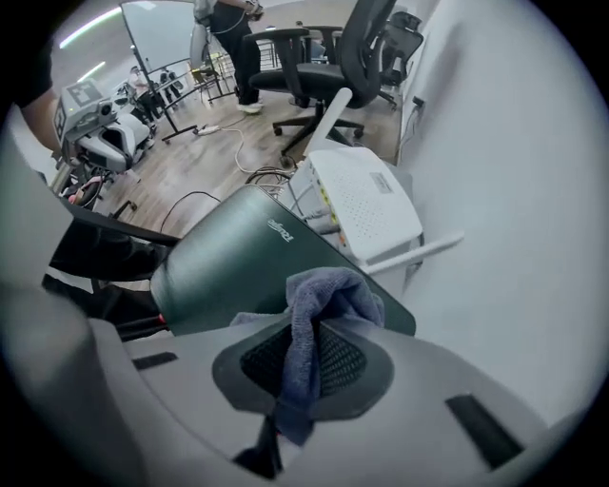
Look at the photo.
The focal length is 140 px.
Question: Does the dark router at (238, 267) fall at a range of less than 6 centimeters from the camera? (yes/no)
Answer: No.

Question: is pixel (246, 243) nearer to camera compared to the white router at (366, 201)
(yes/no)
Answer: Yes.

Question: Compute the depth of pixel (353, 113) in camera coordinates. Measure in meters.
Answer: 1.088 meters.

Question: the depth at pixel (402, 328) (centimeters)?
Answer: 10.7 centimeters.

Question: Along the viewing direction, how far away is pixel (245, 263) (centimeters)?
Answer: 12.3 centimeters.

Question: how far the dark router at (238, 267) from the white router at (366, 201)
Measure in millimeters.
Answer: 164 millimeters.

